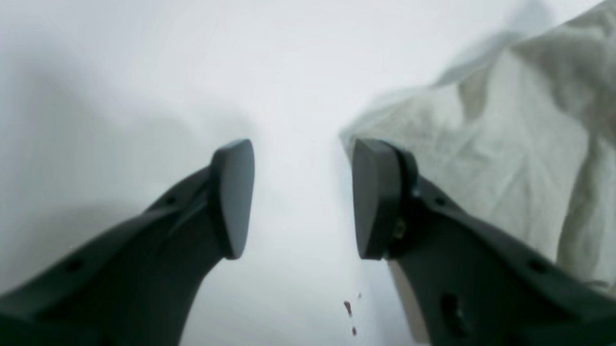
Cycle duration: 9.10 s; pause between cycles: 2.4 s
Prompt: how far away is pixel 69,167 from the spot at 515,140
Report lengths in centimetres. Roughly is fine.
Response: 32 centimeters

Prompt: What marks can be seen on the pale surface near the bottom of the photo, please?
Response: Small dark reddish-brown specks

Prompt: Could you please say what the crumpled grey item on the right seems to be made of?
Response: Fabric

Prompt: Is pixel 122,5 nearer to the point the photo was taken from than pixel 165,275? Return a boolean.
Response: false

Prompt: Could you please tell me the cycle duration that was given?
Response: The cycle duration is 9.10 s.

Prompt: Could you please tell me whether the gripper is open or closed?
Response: The gripper is open.

